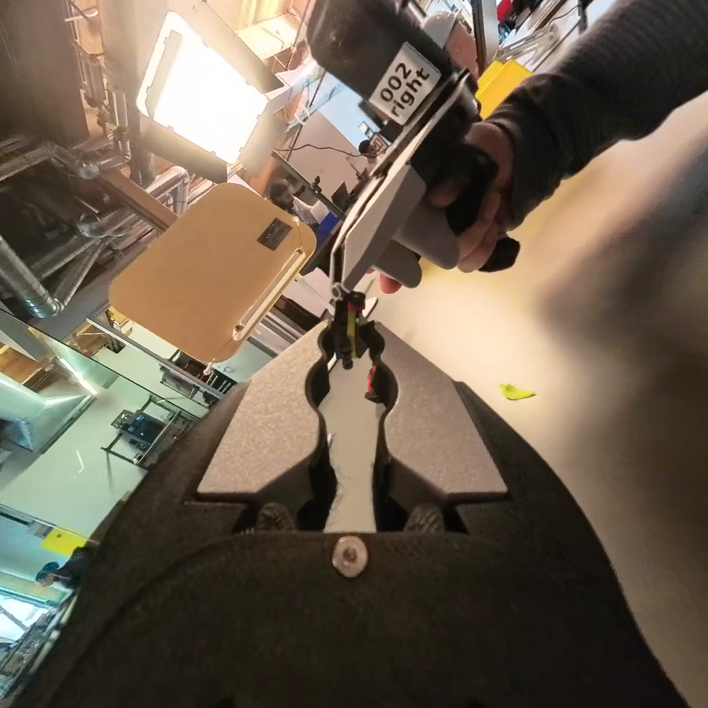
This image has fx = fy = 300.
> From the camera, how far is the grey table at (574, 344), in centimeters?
Around 16.8 cm.
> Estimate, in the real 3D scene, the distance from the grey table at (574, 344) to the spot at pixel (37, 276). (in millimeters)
Around 3922 mm.
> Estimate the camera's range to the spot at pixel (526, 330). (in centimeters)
Around 20.5 cm.
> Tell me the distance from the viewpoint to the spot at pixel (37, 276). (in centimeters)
Around 265.6 cm.
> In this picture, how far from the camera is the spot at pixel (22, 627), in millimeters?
Around 3504 mm.
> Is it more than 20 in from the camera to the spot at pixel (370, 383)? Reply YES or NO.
NO.
